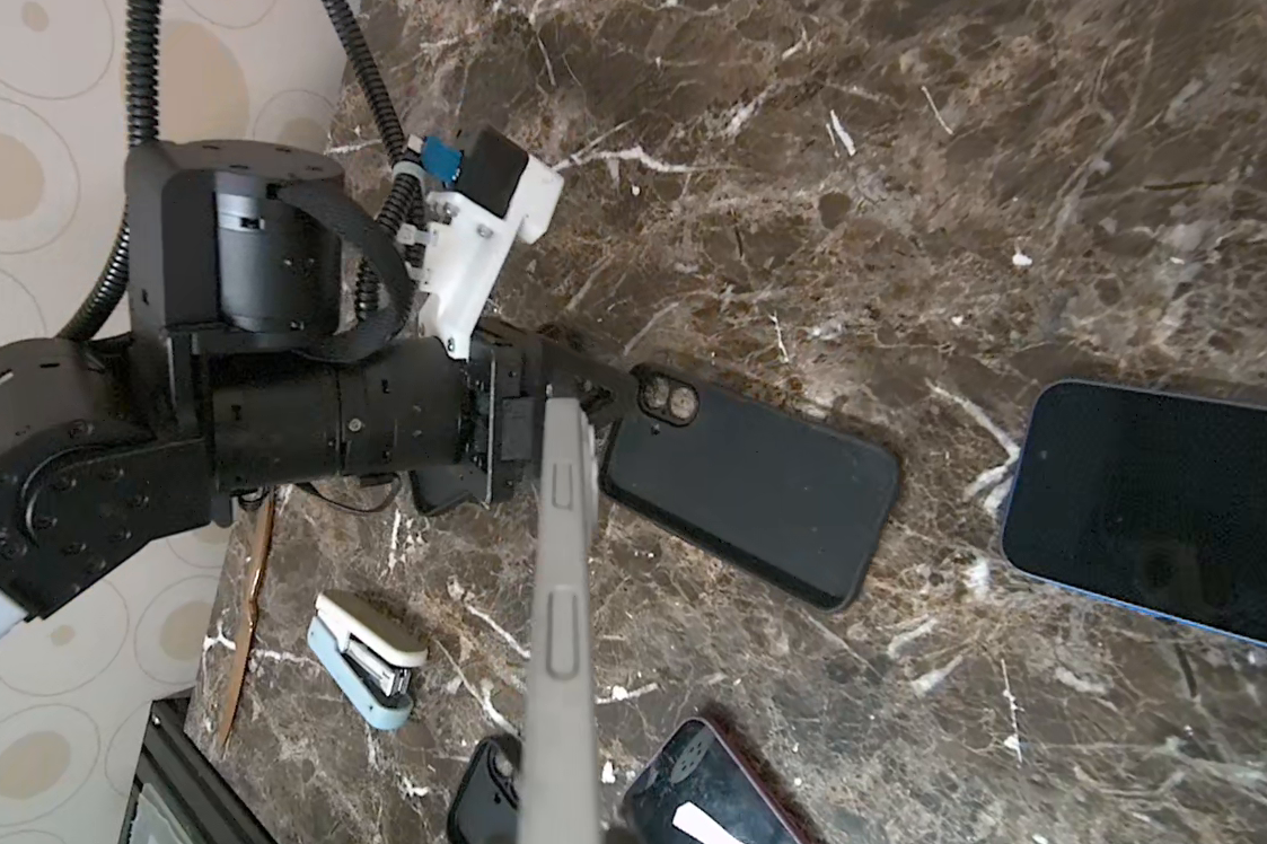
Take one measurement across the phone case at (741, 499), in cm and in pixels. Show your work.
True size ≈ 7.3 cm
Endpoints: (721, 556), (774, 407)
Size in the image = sqrt((774 - 721)^2 + (556 - 407)^2) = 158 px
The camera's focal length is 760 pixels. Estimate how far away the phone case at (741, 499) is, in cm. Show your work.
Depth = focal length * true size / size in the image = 760 * 7.3 / 158 = 35.1 cm
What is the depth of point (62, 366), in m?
0.26
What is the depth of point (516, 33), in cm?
52.7
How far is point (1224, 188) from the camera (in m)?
0.27
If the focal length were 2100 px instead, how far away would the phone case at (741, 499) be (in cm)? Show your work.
Depth = focal length * true size / size in the image = 2100 * 7.3 / 158 = 97.0 cm
